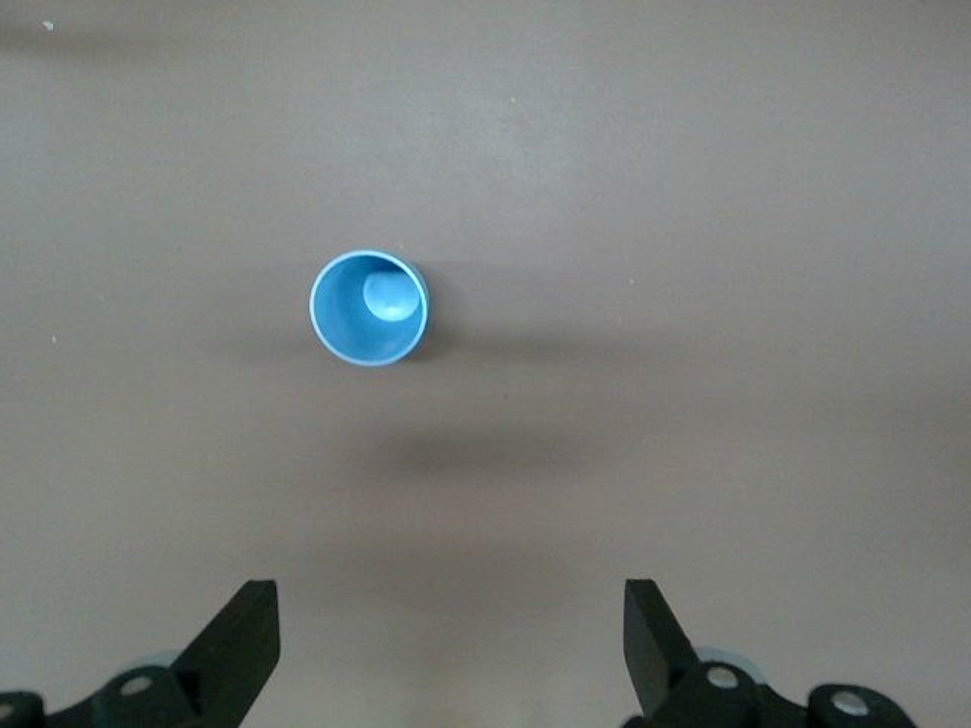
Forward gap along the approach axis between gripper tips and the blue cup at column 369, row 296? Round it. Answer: Roughly 34cm.
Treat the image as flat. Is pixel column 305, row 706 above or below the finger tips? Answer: Pixel column 305, row 706 appears below the finger tips in the image.
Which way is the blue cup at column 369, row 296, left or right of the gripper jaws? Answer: Left, judging by the image.
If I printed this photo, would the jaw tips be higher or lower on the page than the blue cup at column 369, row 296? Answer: In the photo, the jaw tips appear lower than the blue cup at column 369, row 296.
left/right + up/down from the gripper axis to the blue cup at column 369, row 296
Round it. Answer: Move 9cm to the left and 10cm up.
